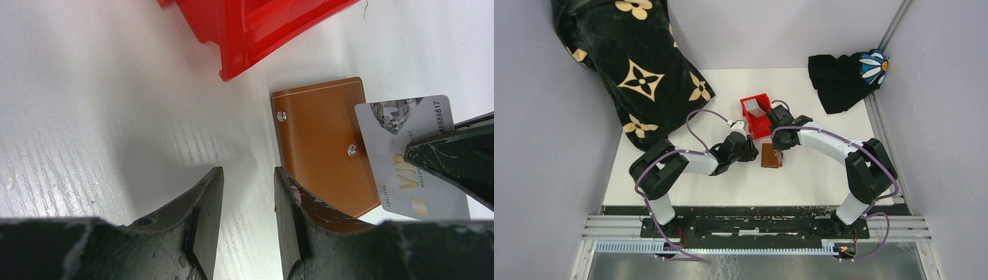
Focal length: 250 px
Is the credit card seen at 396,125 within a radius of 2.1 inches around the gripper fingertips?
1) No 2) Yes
1
